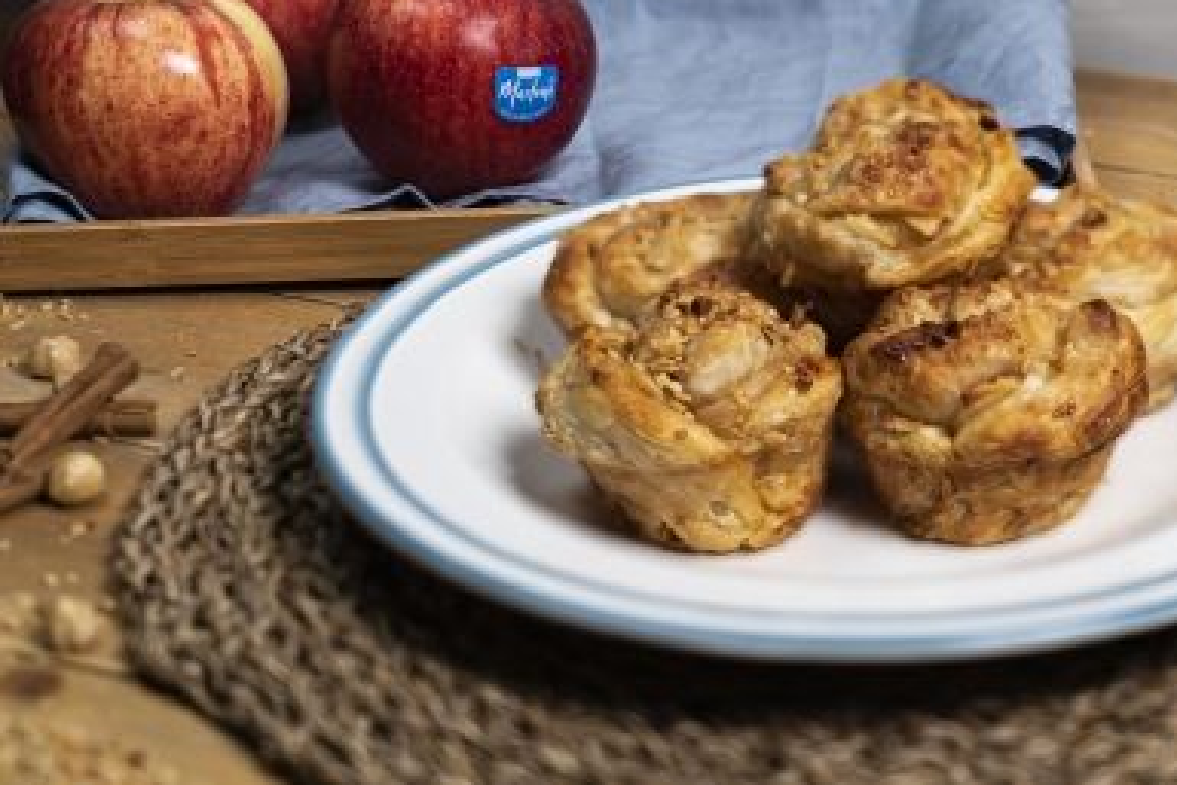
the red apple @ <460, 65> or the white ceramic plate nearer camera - The white ceramic plate
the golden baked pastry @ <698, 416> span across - 66 mm
